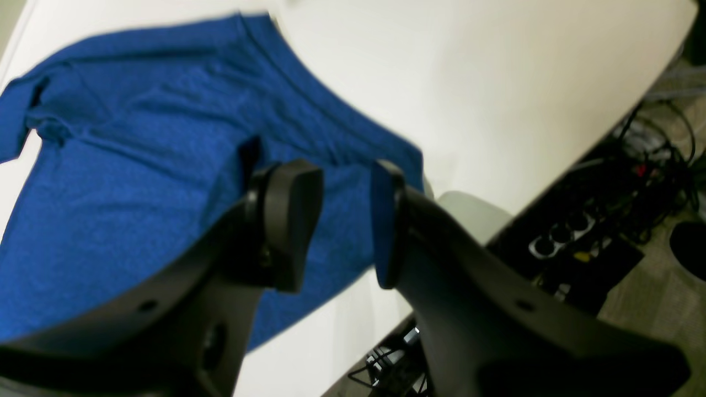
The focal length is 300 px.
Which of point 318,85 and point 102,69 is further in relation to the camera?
point 102,69

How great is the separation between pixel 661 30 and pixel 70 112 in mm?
479

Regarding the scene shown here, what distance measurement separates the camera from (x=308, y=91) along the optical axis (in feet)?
0.66

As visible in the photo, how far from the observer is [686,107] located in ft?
2.32

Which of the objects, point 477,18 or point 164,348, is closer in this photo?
point 164,348

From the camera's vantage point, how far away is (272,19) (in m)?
0.22

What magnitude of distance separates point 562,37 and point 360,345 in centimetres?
19.0

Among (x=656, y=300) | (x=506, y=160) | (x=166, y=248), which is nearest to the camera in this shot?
(x=506, y=160)

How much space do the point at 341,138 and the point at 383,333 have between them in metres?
0.12

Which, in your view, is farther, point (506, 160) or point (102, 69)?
point (102, 69)

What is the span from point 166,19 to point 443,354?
0.34 meters

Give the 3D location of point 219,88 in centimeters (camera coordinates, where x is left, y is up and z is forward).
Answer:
(10.3, 8.7, 23.7)

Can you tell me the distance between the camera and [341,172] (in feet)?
0.61

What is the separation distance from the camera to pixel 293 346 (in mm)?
192

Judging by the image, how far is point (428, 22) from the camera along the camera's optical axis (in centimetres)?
17.2

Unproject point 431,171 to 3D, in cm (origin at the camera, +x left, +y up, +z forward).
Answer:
(-4.4, 1.5, 16.4)

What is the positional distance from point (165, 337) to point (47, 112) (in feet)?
1.43

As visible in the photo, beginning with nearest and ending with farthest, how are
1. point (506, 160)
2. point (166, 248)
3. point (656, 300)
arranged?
point (506, 160) → point (166, 248) → point (656, 300)

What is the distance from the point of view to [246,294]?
0.09 metres

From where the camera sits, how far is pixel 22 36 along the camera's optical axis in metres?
0.41

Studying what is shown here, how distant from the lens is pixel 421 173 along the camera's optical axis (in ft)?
0.54

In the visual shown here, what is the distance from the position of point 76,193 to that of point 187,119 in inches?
6.58

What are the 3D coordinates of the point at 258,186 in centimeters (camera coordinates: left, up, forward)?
(2.6, 0.3, 8.6)
